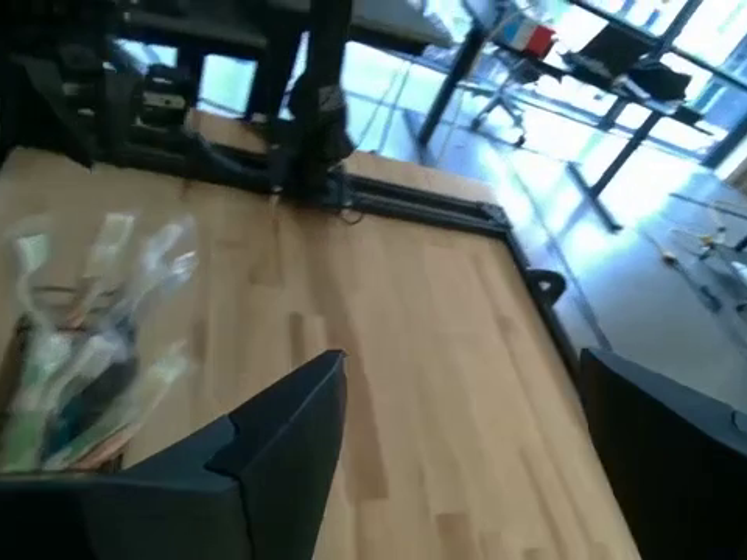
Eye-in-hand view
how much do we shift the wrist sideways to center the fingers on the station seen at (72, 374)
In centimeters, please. left: 21.8 cm
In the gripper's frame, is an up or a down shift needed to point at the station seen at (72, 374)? down
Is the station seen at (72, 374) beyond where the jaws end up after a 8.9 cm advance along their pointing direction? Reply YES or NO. YES
